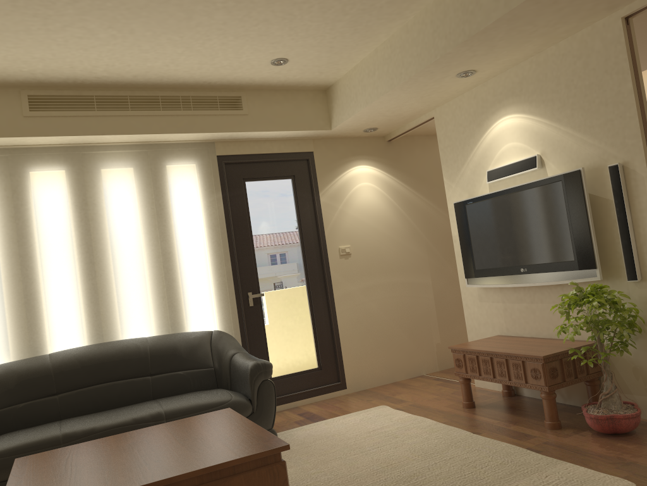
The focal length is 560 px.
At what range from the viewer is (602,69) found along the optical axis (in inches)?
144

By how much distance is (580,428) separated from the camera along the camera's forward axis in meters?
3.64

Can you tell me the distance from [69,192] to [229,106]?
1.62 metres

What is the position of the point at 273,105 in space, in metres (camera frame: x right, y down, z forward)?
(-0.47, -1.29, 5.26)

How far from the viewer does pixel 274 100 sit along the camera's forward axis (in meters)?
5.27

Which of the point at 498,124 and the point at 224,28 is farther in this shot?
the point at 498,124

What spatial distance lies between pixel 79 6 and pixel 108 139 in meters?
1.55

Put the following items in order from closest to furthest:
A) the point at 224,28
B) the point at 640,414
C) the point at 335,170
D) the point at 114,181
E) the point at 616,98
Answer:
the point at 640,414
the point at 616,98
the point at 224,28
the point at 114,181
the point at 335,170

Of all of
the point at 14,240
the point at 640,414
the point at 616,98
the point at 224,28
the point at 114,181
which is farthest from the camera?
the point at 114,181

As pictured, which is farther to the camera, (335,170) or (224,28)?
(335,170)

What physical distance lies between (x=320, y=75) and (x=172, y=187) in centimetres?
168

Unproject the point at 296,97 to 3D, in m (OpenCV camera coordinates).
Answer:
(-0.26, -1.39, 5.38)

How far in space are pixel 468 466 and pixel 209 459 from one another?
159 cm

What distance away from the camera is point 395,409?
4741mm

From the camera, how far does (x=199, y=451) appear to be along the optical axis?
266cm

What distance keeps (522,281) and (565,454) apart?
1.45 m

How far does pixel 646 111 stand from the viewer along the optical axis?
3510 millimetres

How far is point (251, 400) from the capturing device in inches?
163

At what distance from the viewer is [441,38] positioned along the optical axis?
386 cm

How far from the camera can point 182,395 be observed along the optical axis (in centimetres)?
426

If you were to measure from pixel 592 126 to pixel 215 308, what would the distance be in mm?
3399

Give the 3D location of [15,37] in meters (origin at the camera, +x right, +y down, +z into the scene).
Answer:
(-1.97, -1.32, 3.58)

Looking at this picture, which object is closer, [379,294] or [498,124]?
[498,124]
